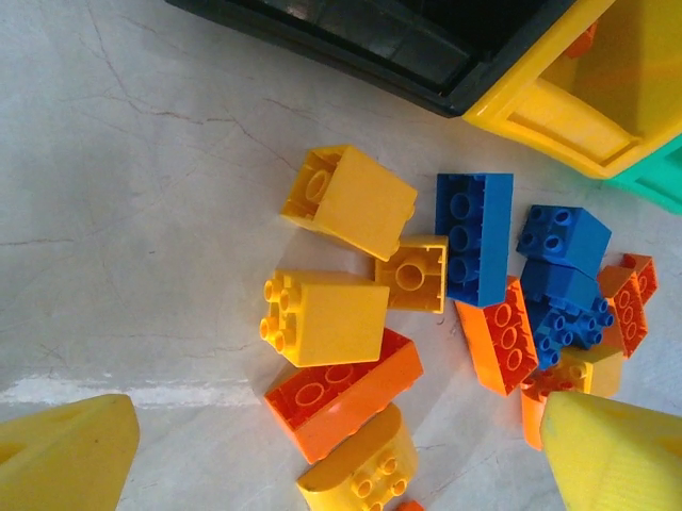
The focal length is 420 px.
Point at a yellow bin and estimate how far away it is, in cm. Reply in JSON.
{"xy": [631, 85], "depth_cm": 22.5}
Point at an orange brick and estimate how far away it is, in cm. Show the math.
Location: (498, 334)
Endpoints: (469, 348), (529, 329)
Size in the image = sqrt((529 - 469)^2 + (348 - 329)^2) = 63 px
Real size: about 3.7 cm
Depth = focal length * real size / size in the image = 420 * 3.7 / 63 = 24.7 cm
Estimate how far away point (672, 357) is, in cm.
40.6
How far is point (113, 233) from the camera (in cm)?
14.5
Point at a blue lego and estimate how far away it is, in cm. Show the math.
Location: (472, 201)
Endpoints: (470, 303), (475, 173)
Size in the image = sqrt((475 - 470)^2 + (303 - 173)^2) = 130 px
Real size: about 6.3 cm
Depth = focal length * real size / size in the image = 420 * 6.3 / 130 = 20.4 cm
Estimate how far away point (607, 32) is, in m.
0.24
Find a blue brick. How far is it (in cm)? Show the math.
Location: (571, 292)
Endpoints: (523, 275), (594, 298)
Size in the image = sqrt((594 - 523)^2 + (298 - 275)^2) = 75 px
Real size: about 4.3 cm
Depth = focal length * real size / size in the image = 420 * 4.3 / 75 = 24.1 cm
